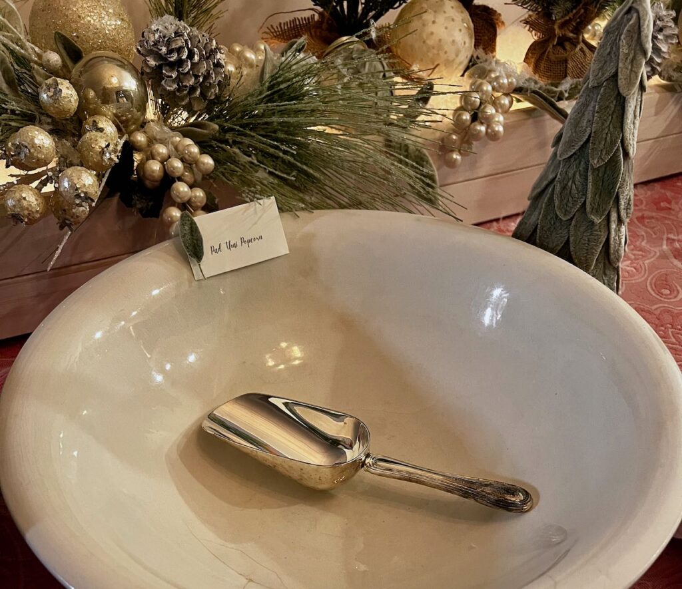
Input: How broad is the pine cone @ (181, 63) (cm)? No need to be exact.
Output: Roughly 8 centimetres.
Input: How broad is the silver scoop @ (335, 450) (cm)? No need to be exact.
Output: Roughly 6 centimetres.
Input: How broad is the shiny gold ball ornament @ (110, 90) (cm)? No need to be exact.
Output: Roughly 7 centimetres.
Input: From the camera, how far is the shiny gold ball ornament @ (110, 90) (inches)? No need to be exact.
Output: 32 inches.
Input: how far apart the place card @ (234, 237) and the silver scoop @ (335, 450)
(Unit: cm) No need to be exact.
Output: It's about 19 centimetres.
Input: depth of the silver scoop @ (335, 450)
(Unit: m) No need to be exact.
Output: The camera is 0.74 metres from the silver scoop @ (335, 450).
